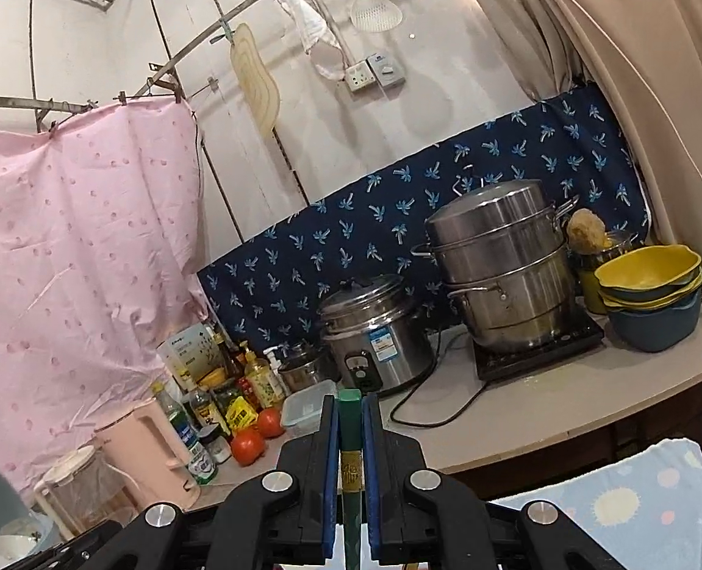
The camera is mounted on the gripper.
Give the range difference of the spot at pixel (131,291) relative to the spot at pixel (632,339). (in centimetres) Digits only. -> 43.6
Would you say the spot at pixel (268,442) or the spot at pixel (82,67) is farther from the camera? -> spot at pixel (82,67)
Measure how much further back the spot at pixel (196,357) is relative to the spot at pixel (646,238). (in centimetres) Digits only. -> 38.2
How far is the spot at pixel (626,81) from where the picture was taken? (in centimetres) Digits only. -> 66.9
Find the real distance, not the image one, between the spot at pixel (268,442) and the spot at pixel (131,291). (in centimetres) Digits only. -> 59.8
